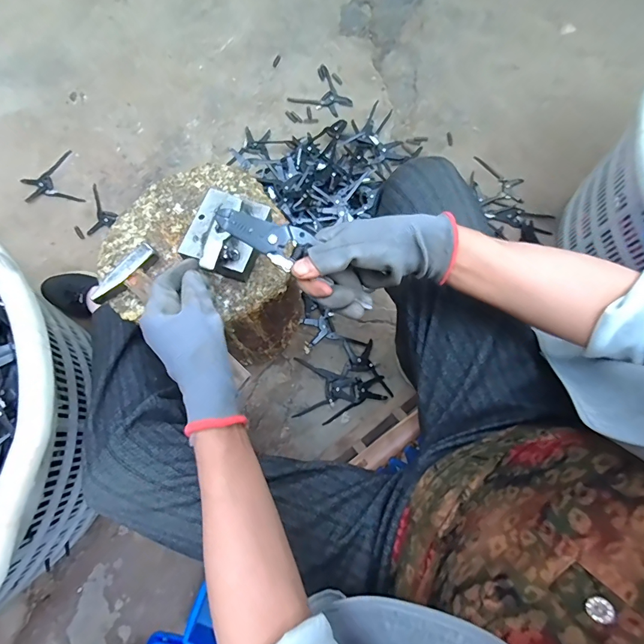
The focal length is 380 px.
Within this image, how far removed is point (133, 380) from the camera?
1.746 ft

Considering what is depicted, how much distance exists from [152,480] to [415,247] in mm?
361

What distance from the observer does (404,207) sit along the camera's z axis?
16.92 inches

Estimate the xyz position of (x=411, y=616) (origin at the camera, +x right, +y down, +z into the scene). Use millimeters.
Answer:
(60, 198, 257)

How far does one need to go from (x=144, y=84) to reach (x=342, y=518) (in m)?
1.067

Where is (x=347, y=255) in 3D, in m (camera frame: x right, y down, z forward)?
(0.021, -0.055, 0.313)

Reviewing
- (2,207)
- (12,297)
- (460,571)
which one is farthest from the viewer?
(2,207)

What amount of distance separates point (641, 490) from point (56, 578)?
34.57 inches

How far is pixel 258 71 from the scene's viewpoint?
0.952 meters

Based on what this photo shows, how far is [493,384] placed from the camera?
424 mm

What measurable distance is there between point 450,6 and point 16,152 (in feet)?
3.743

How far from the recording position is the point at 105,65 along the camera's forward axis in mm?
963

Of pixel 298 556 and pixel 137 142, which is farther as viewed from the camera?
pixel 137 142

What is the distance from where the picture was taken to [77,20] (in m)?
1.003

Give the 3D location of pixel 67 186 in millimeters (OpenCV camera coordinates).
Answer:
(-587, -312, 881)

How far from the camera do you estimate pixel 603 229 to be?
2.204 feet

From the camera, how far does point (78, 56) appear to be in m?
0.969

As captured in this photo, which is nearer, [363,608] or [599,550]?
[599,550]

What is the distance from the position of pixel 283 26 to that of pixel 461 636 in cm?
123.0

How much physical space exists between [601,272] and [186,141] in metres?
0.891

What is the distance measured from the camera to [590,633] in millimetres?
191

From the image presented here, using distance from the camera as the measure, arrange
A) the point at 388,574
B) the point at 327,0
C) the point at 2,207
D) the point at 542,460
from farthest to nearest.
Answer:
the point at 327,0, the point at 2,207, the point at 388,574, the point at 542,460
